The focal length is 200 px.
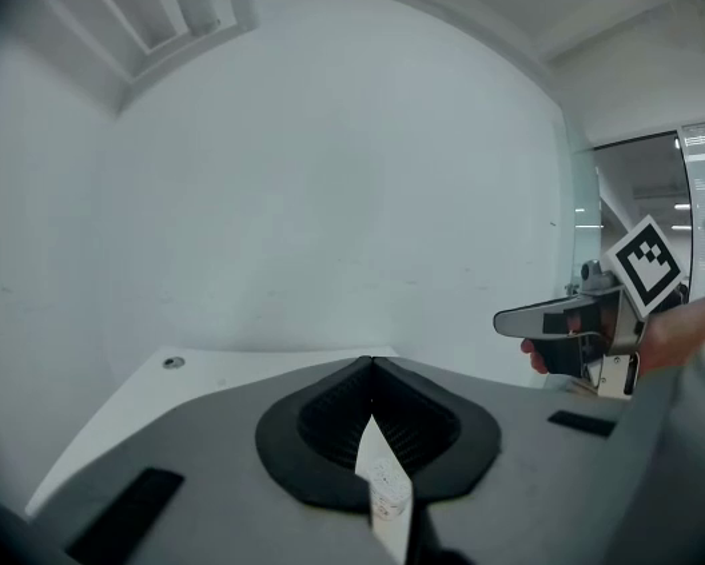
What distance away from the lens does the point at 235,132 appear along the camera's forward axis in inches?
19.96

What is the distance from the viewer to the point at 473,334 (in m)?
0.854

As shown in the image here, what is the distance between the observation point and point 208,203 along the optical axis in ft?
1.767

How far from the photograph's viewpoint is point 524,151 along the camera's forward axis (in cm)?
75.0

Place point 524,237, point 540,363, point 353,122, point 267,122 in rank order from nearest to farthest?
point 540,363 → point 267,122 → point 353,122 → point 524,237

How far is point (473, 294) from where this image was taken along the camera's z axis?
2.657ft

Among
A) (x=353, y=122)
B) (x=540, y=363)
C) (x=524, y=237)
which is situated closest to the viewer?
(x=540, y=363)

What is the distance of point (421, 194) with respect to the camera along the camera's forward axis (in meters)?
0.675

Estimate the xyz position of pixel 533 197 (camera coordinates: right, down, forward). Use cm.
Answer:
(101.4, -46.0, 81.1)

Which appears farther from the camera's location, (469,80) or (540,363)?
(469,80)

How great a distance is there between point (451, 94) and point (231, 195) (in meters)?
1.012

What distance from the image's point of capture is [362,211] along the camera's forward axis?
2.117 ft

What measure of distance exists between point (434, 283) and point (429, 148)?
0.540 m

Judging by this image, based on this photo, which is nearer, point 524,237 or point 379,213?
point 379,213

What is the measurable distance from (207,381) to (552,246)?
1750 millimetres

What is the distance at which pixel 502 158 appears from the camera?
72.6cm

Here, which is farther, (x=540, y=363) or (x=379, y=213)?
(x=379, y=213)

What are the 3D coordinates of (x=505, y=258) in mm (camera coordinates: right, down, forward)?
(745, -103, 822)

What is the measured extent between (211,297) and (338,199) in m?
0.522

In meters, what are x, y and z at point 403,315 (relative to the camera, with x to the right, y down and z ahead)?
(0.193, 0.129, 0.749)

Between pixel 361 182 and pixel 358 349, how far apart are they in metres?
0.587

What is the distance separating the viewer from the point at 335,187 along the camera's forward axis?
0.611 m

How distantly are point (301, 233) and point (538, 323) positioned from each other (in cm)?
61.4
